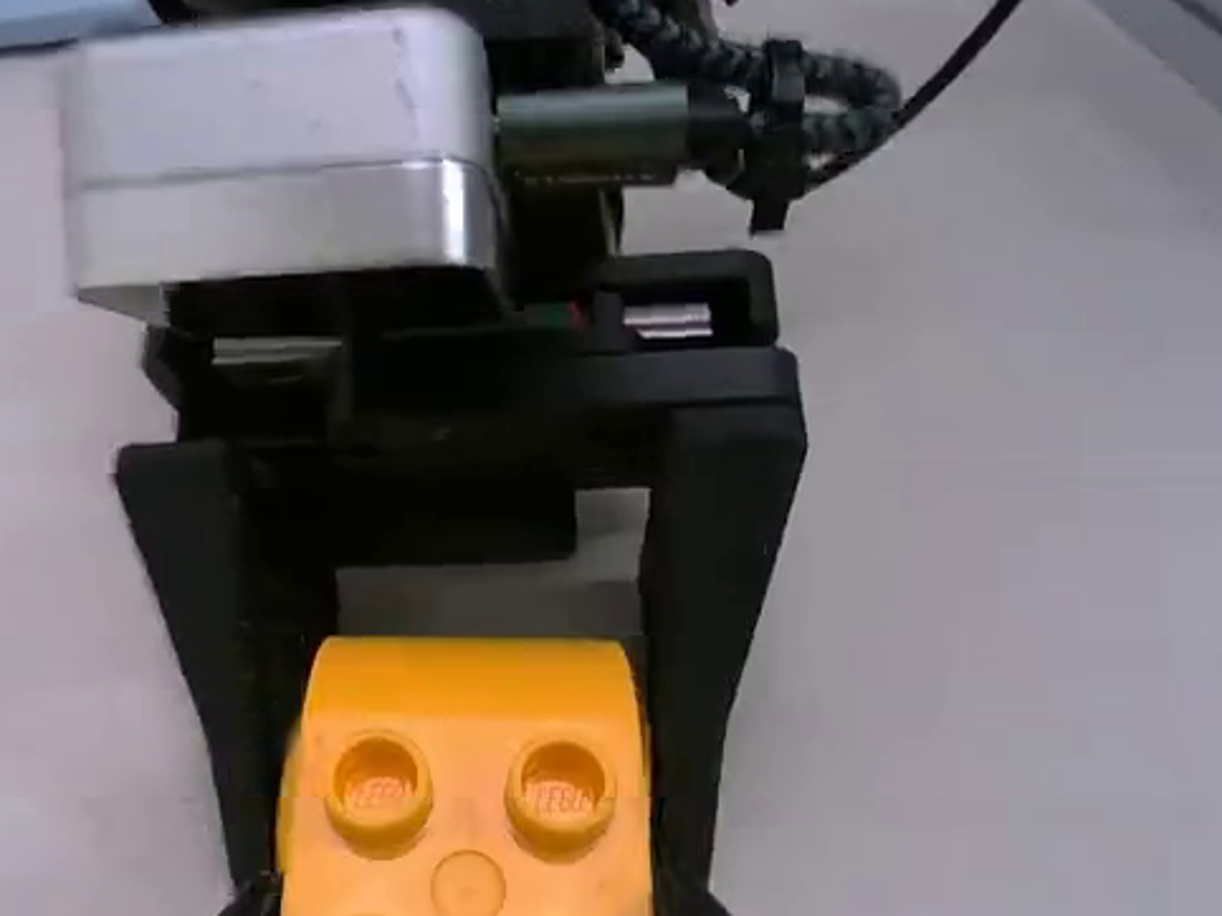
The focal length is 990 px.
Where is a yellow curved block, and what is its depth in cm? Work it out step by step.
Position in the image: (469, 884)
Endpoints: (284, 900), (651, 900)
Size in the image = 651 - 284 = 367 px
True size ≈ 3.1 cm
Depth = focal length · true size / size in the image = 990 · 3.1 / 367 = 8.4 cm
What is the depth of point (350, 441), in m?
0.151
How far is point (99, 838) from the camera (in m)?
0.181
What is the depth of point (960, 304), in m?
0.265
